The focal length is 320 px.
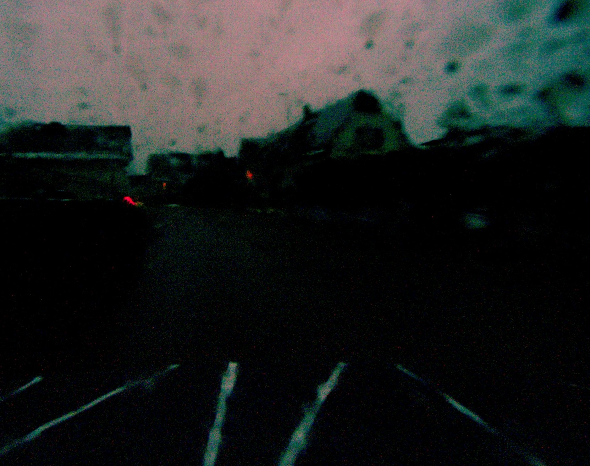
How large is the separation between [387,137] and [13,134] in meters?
33.6

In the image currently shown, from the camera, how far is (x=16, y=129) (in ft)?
88.1

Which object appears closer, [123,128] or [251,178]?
[123,128]

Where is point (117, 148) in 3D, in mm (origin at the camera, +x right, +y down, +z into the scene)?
(-17895, -8364, 29278)

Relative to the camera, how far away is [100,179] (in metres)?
28.6

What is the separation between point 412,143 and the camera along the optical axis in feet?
77.4

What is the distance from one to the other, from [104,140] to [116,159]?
3589mm

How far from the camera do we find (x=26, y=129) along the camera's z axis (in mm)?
28242

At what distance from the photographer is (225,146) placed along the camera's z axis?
46.6 m

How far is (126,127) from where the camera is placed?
32.8 m

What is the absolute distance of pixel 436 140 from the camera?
1907 inches

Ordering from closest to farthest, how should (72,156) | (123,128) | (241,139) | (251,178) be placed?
(72,156) → (123,128) → (251,178) → (241,139)

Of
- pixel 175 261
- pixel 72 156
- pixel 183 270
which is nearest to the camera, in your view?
pixel 183 270

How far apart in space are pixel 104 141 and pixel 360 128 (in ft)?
81.9

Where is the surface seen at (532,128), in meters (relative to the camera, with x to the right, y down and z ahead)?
(25.51, -11.69, 40.42)

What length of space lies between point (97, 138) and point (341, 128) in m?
24.8

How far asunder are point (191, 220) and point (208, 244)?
13211 mm

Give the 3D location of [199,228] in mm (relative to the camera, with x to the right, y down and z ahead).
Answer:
(-5346, -170, 17155)

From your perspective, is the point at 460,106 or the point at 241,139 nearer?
the point at 460,106

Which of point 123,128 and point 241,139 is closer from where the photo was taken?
point 123,128

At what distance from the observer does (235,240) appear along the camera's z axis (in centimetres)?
1239

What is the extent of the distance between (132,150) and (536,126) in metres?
43.6

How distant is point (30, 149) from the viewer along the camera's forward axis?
987 inches
